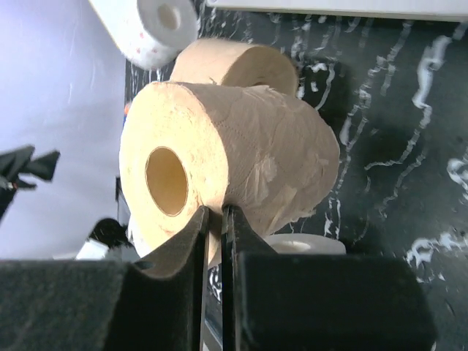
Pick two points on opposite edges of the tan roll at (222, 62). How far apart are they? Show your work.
Real size ≈ 13.6 cm
Opposite edges: (178, 57), (296, 72)
Size in pixels = √((296 − 178)² + (72 − 57)²) = 119 px
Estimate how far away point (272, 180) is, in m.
0.151
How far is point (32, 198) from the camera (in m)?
0.856
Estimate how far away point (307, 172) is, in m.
0.177
